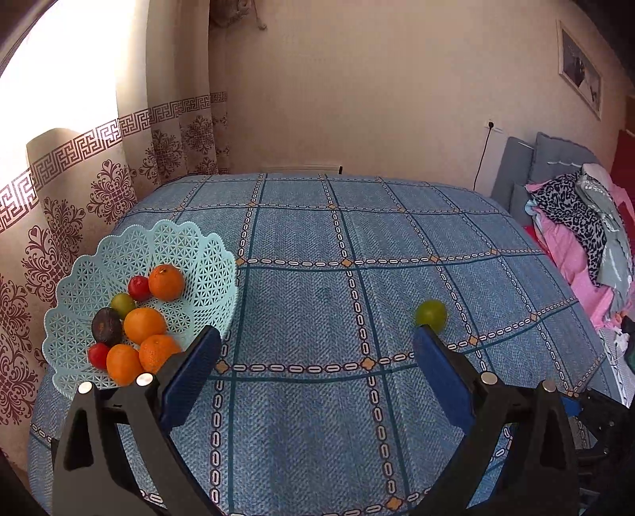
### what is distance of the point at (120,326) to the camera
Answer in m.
0.175

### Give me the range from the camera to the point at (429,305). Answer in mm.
217

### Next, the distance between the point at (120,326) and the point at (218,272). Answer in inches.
4.6

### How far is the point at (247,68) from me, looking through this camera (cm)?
85.9

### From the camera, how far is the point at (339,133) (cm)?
112.8

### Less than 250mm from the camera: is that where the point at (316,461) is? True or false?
true

